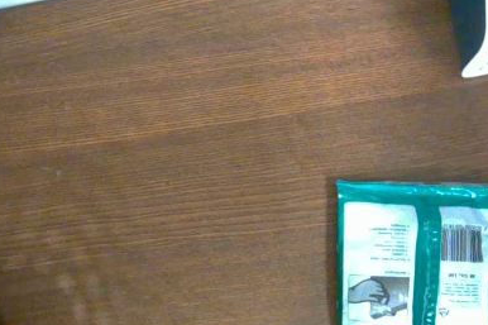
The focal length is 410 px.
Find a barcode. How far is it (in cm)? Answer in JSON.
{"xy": [459, 234], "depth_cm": 34.4}
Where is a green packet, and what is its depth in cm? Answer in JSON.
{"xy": [417, 230], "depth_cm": 34.5}
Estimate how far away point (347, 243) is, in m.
0.353
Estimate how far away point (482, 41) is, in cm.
31.6
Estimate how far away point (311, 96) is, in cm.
37.6
